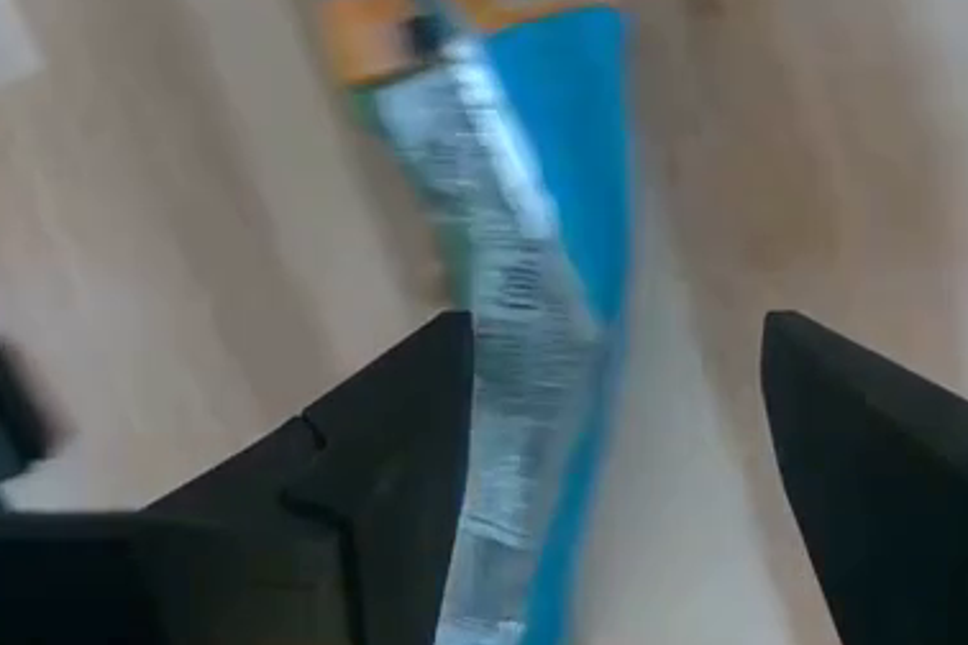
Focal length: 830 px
Can you tell me how I should move the hand, sideways, vertically and forward or back, to get to the light blue bar seen at (518, 290), in cm?
1.3 cm left / 1.1 cm up / 0.6 cm back
